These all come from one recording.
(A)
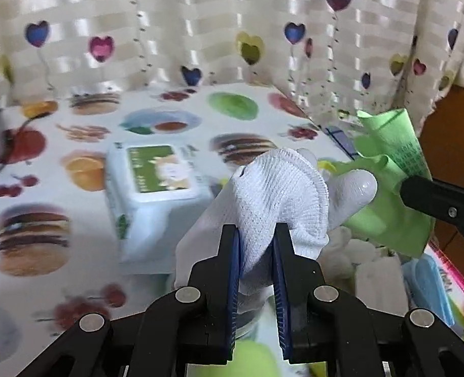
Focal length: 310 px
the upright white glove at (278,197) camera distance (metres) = 0.11
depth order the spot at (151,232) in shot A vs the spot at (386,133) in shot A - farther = spot at (151,232) in shot A
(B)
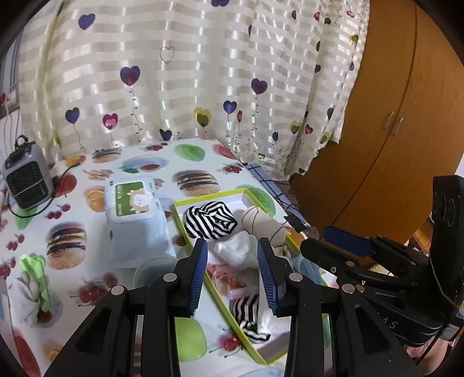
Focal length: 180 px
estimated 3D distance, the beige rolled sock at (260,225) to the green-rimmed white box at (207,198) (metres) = 0.11
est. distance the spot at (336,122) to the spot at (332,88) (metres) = 0.19
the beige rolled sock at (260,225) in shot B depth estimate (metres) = 0.28
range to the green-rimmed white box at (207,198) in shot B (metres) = 0.33
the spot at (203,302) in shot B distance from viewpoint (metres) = 0.21
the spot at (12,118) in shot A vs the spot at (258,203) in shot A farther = spot at (12,118) in shot A
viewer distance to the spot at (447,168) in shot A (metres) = 0.86
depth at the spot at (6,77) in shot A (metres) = 0.45
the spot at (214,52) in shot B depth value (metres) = 0.40
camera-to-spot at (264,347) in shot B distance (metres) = 0.17
